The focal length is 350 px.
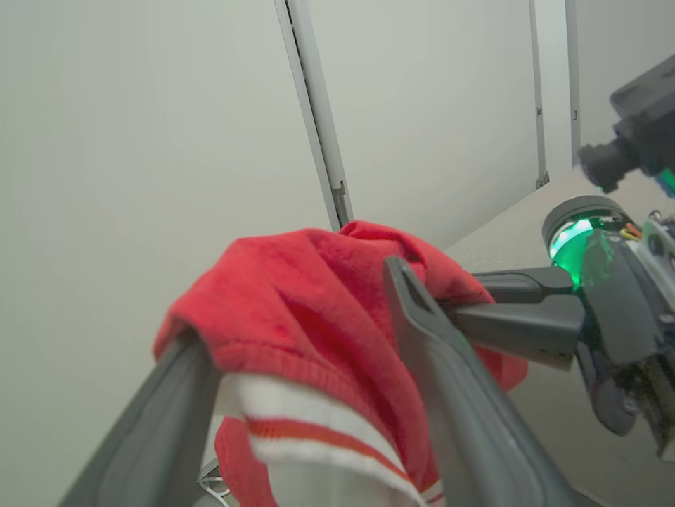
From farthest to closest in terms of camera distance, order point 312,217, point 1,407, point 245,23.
point 312,217, point 245,23, point 1,407

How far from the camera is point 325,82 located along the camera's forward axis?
0.73 meters

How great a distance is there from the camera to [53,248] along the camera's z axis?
18.87 inches

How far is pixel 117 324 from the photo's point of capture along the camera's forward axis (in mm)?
551

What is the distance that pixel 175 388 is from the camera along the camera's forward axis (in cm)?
6.7

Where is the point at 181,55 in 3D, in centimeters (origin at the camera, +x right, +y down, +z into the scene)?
(-25.8, -32.9, 54.5)

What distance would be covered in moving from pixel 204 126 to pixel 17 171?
27.7 cm

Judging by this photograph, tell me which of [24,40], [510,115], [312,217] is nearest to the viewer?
[24,40]

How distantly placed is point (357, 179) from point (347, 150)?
0.08 meters

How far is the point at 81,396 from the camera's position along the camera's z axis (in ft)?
1.75

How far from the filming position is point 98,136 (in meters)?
0.49

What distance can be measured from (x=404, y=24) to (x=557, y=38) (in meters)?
0.77

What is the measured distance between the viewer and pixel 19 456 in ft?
1.60

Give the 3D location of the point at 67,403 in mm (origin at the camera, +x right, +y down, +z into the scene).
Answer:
(-424, 236, 520)

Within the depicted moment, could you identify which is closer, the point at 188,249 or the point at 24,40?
the point at 24,40

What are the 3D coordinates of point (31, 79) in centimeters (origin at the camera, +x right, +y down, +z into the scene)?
(-41.7, -23.6, 43.0)

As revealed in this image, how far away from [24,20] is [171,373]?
2.021 ft

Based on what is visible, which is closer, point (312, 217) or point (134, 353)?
point (134, 353)

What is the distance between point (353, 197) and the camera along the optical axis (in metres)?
0.84

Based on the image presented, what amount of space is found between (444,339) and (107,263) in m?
0.60

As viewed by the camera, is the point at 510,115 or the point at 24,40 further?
the point at 510,115

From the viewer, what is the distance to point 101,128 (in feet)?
1.62

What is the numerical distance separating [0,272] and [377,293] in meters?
0.58
